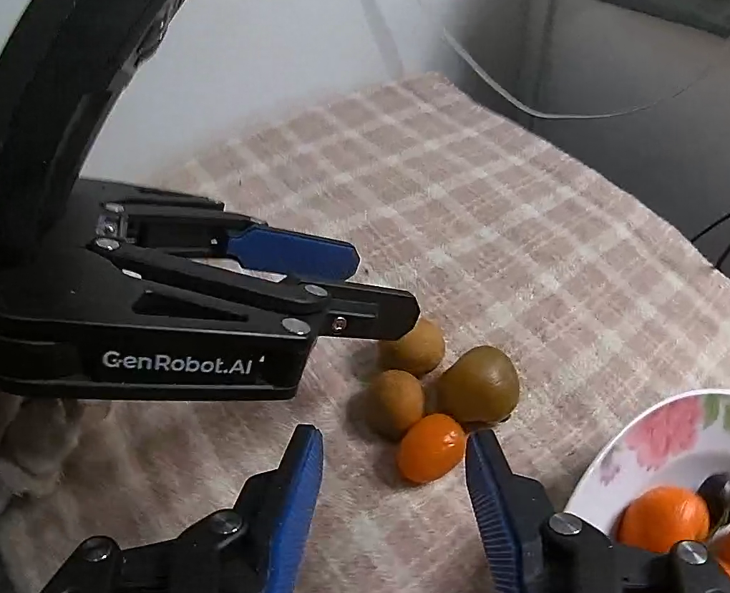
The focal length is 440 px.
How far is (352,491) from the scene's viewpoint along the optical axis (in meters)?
0.163

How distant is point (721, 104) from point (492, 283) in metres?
0.305

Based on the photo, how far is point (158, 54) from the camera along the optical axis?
0.262m

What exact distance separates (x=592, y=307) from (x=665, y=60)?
11.59 inches

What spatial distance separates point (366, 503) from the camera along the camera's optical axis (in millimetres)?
159

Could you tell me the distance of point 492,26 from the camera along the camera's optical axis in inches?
16.07

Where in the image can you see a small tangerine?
[431,449]

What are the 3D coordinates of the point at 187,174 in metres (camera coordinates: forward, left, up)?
(0.309, 0.135, 0.094)

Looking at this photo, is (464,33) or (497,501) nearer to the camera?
(497,501)

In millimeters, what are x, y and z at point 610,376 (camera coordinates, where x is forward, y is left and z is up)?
(190, -120, -38)

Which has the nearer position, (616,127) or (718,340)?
(718,340)

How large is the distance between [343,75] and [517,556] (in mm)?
393

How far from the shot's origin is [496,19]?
0.403m

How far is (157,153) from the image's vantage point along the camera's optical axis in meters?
0.315

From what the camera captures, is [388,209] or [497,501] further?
[388,209]

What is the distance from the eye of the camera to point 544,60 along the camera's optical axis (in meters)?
0.437

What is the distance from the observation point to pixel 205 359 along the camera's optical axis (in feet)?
0.290

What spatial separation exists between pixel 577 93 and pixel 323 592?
0.511 metres
